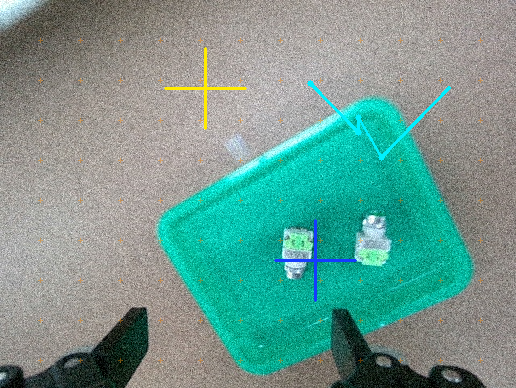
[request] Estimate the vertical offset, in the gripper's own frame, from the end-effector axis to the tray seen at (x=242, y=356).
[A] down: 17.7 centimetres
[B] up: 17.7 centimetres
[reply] [A] down: 17.7 centimetres
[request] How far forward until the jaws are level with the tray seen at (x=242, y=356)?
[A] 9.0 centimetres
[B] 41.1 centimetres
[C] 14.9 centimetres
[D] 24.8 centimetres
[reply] [D] 24.8 centimetres
